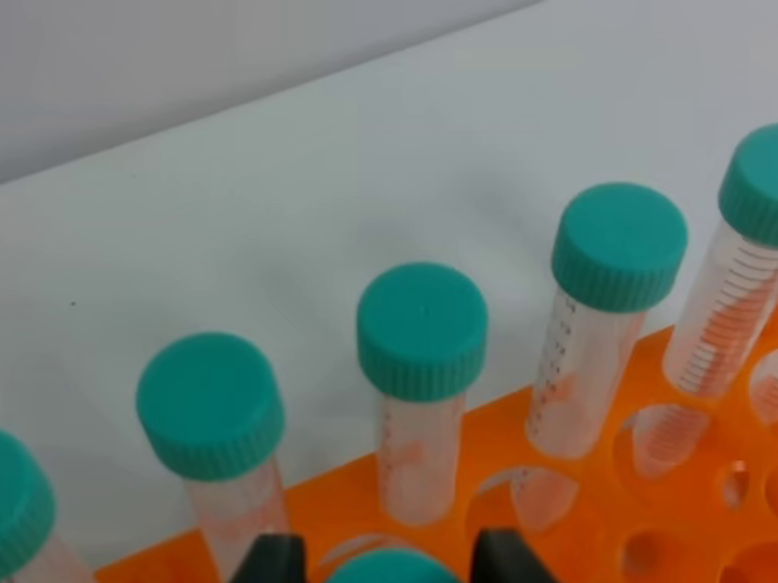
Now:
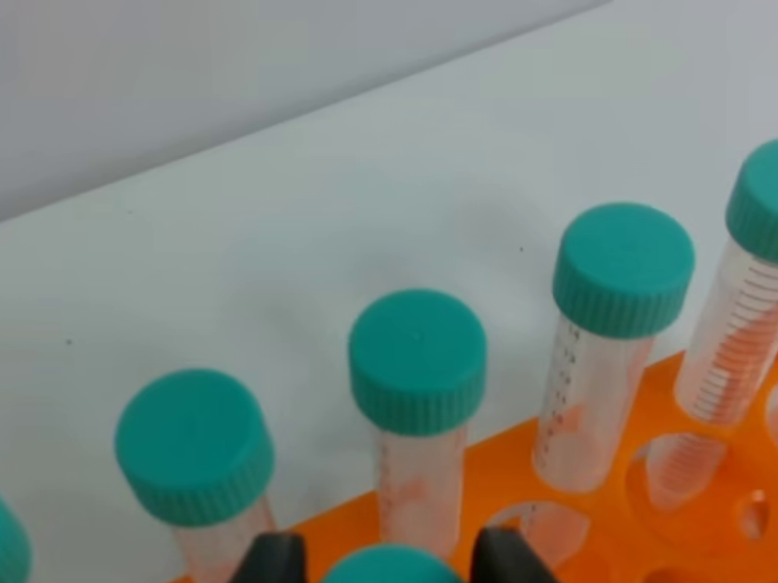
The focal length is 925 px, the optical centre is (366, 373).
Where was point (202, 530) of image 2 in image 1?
[216, 485]
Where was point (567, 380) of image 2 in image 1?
[562, 351]
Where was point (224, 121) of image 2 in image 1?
[228, 86]
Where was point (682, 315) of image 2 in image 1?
[673, 292]
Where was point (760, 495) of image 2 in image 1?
[741, 465]
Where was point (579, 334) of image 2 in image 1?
[575, 307]
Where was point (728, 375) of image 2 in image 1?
[714, 350]
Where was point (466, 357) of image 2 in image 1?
[468, 328]
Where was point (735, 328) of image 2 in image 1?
[723, 305]
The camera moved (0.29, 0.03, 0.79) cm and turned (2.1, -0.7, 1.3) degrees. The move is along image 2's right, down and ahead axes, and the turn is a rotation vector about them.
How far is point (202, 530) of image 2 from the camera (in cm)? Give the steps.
Same point in image 1: (216, 485)
Lens distortion: small
Without the rotation = (216, 485) rotated by (-2.1, 0.7, -1.3) degrees = (230, 523)
Shift in x = 230 - 202 = 28 px
Pixels from centre = 230 - 366 = -136 px
Depth = (focal length * move right - pixels from centre * move ahead) / shift = (925 * 0.29 - (-136) * 0.79) / 28 = (268.25 - (-107.44)) / 28 = 375.69 / 28 = 13.4 cm
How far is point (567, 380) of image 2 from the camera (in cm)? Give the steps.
Same point in image 1: (562, 351)
Lens distortion: small
Without the rotation = (562, 351) rotated by (-2.1, 0.7, -1.3) degrees = (574, 380)
Shift in x = 574 - 567 = 7 px, too small to triangulate
Depth ~ 17.1 cm
